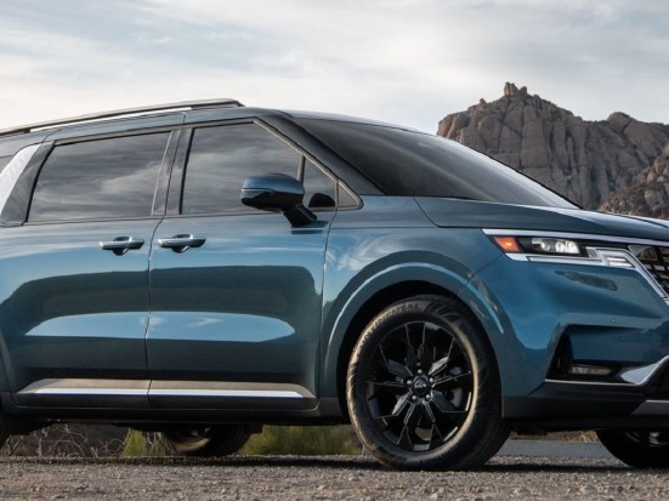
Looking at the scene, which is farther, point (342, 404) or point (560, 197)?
point (560, 197)

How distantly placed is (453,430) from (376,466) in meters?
1.26

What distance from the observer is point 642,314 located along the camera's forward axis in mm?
6823

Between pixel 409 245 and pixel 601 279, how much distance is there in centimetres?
94

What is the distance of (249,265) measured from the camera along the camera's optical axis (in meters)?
7.53

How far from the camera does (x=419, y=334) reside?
23.2 feet

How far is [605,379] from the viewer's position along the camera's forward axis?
6.78 meters

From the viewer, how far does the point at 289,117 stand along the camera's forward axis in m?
7.96

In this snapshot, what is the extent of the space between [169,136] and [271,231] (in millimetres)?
1209

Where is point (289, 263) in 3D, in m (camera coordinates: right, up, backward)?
(-0.23, -0.07, -7.41)

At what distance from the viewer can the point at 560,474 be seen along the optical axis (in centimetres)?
703

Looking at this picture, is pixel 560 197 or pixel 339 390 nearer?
pixel 339 390

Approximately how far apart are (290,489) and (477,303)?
1.39 metres

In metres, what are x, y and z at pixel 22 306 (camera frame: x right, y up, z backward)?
(-1.83, -0.33, -8.51)

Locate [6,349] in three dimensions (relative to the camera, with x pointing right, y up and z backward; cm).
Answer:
(-194, -59, -858)

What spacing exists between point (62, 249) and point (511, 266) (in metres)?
2.89

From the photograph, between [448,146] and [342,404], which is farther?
[448,146]

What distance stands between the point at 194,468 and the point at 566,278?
2.39 m

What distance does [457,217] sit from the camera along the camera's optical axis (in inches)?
279

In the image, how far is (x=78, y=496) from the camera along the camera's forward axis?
5744mm

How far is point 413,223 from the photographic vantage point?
7.15 meters
